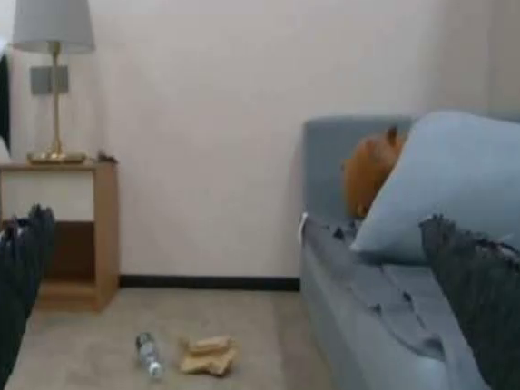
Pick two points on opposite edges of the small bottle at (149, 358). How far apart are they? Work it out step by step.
Real size ≈ 13.6 cm
Opposite edges: (141, 333), (157, 379)
Apparent size = √((157 - 141)² + (379 - 333)²) = 49 px
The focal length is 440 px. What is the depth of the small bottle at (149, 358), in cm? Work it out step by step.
Distance from the camera = focal length × real size / apparent size = 440 × 13.6 / 49 = 122.1 cm
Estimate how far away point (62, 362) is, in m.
1.338
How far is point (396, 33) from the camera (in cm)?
183.8
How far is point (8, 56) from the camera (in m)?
2.012
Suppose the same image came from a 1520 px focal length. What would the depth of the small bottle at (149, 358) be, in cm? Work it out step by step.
Distance from the camera = focal length × real size / apparent size = 1520 × 13.6 / 49 = 421.9 cm
